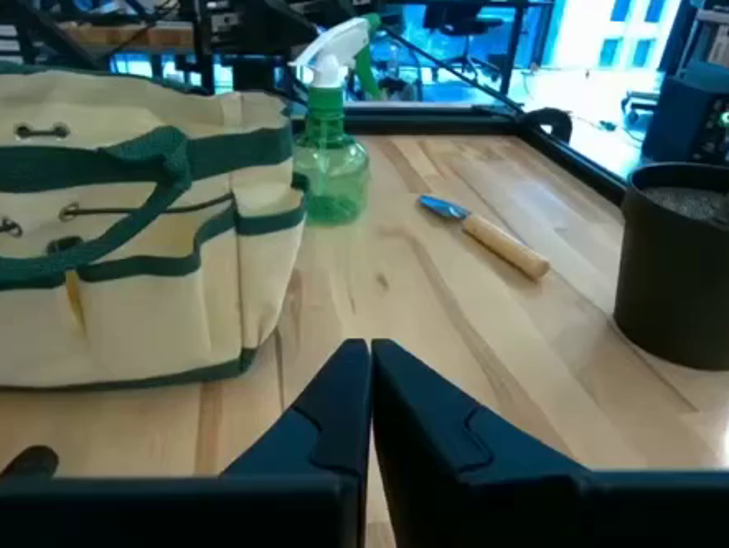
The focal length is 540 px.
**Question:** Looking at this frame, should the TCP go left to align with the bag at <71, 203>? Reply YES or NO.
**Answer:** YES

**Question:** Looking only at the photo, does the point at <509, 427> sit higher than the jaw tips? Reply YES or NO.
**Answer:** NO

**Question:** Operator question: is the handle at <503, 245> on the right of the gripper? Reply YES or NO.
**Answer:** YES

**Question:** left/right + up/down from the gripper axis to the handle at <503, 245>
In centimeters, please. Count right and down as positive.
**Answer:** [13, 8]

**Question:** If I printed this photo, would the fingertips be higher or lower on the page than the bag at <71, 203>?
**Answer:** lower

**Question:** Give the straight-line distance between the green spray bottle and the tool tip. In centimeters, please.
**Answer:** 38

